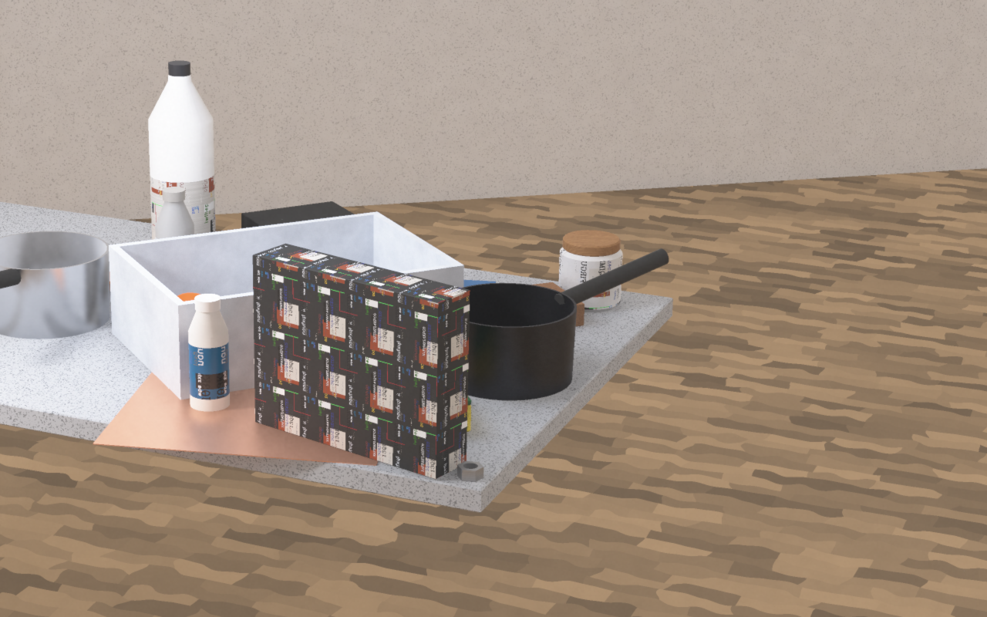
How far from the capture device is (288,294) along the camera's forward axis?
240.0 cm

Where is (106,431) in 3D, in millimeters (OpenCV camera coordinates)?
(-448, 142, 2449)

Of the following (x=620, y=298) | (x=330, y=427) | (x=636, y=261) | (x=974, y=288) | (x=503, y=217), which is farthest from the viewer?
(x=503, y=217)

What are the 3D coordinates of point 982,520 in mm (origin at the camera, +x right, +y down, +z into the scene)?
(946, 409, 4098)

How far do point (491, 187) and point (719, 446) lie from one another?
189.7cm

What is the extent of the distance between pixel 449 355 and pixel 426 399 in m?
0.054

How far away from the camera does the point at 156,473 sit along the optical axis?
422.3 centimetres

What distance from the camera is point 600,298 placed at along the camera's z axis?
2.876 meters

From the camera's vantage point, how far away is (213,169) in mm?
2921

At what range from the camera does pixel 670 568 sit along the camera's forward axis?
3869 mm

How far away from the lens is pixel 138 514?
403.5cm

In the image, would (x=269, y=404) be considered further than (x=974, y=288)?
No

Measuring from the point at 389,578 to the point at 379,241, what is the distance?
1.092 m

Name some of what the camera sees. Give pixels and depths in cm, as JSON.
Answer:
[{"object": "jar", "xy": [590, 263], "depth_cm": 285.8}, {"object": "pot", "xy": [53, 290], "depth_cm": 272.1}]

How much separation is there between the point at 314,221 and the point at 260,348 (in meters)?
0.428

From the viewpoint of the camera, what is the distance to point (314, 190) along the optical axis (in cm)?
598.7

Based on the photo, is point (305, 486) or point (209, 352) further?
point (305, 486)

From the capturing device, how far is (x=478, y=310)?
2.698m
